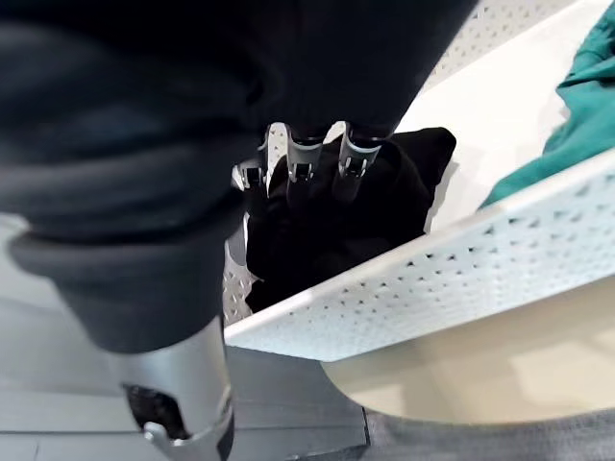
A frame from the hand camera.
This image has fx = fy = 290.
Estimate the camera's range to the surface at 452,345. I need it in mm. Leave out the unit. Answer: 212
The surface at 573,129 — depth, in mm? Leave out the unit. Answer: 169
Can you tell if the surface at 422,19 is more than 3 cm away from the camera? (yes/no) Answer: yes
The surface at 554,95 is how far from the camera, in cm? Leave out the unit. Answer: 23.2
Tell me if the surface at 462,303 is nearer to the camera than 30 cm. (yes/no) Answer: yes
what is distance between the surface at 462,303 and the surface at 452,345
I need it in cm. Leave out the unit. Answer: 5.8
